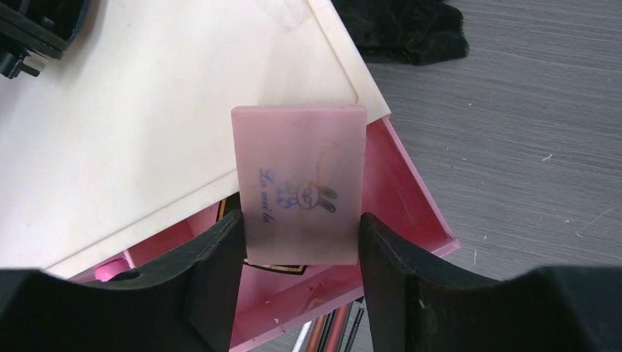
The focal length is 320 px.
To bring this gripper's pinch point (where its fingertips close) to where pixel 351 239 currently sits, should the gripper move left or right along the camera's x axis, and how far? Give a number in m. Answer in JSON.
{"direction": "right", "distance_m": 0.023}

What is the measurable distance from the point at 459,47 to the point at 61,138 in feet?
1.243

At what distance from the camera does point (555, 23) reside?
35.7 cm

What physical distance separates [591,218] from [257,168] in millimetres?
394

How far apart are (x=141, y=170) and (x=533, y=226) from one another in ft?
1.281

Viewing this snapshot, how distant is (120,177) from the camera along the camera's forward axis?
0.159m

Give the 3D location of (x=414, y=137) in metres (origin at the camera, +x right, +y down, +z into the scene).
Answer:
(0.125, -0.050, 0.372)

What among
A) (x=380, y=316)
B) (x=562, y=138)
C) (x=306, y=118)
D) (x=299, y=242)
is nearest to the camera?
(x=380, y=316)

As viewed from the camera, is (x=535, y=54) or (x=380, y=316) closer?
(x=380, y=316)

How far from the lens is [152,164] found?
157 millimetres

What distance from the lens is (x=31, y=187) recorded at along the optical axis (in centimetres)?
16.6

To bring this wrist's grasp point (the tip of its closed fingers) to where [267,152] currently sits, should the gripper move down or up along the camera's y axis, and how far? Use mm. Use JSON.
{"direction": "up", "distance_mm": 30}

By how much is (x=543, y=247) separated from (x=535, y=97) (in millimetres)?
169

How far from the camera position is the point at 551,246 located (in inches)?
13.64

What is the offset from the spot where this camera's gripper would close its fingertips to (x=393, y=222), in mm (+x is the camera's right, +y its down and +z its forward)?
(60, 10, 60)

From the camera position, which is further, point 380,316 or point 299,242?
point 299,242

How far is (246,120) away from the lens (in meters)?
0.127

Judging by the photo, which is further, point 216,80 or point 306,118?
point 216,80

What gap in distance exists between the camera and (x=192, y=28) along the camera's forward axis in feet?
0.516

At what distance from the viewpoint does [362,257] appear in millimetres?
135

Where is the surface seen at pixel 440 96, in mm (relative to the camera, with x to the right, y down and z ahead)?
(156, -98, 370)

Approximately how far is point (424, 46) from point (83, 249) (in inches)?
14.16

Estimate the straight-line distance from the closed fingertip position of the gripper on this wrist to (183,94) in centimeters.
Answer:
8.4

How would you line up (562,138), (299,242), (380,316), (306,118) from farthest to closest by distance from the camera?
(562,138)
(299,242)
(306,118)
(380,316)

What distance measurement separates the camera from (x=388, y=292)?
9.4cm

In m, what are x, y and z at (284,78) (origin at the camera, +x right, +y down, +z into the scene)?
(-0.011, -0.048, 0.149)

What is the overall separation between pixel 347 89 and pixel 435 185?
262 mm
